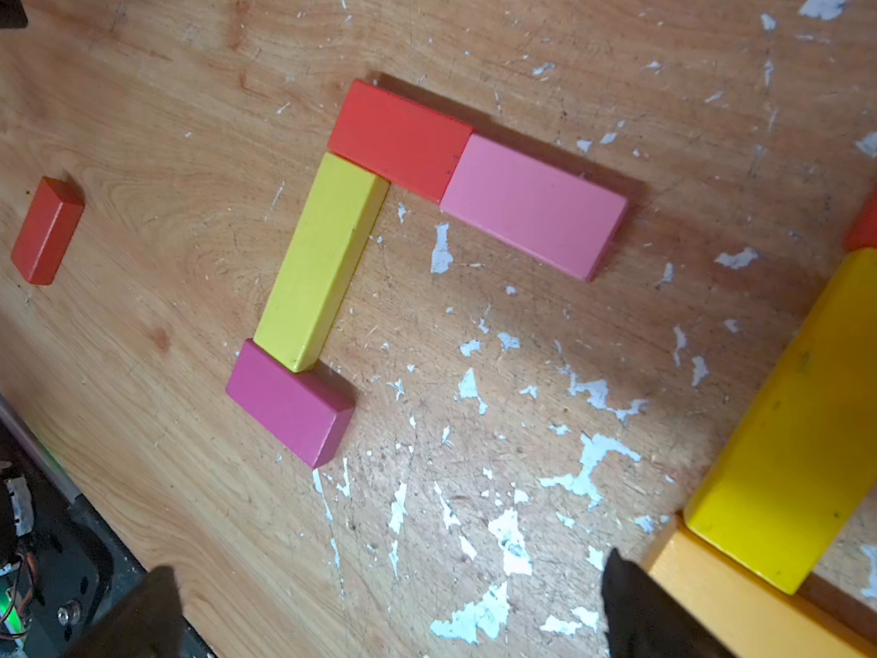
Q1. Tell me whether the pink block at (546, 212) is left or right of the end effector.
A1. Pretty sure it's right.

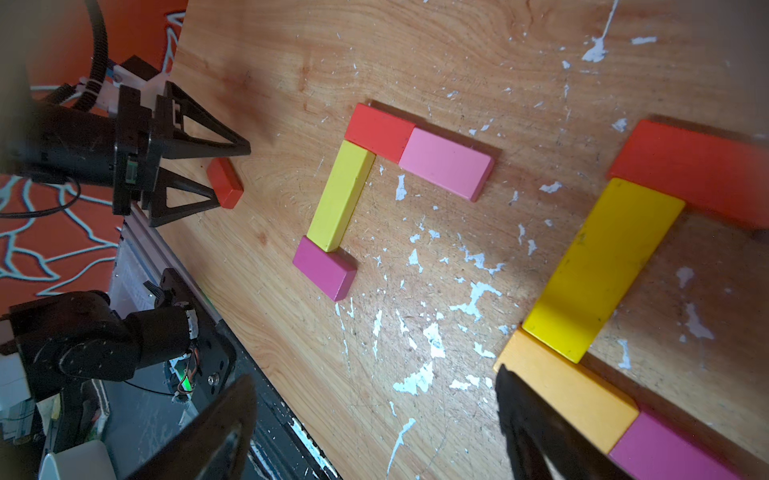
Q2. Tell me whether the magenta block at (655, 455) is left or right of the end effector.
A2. Pretty sure it's right.

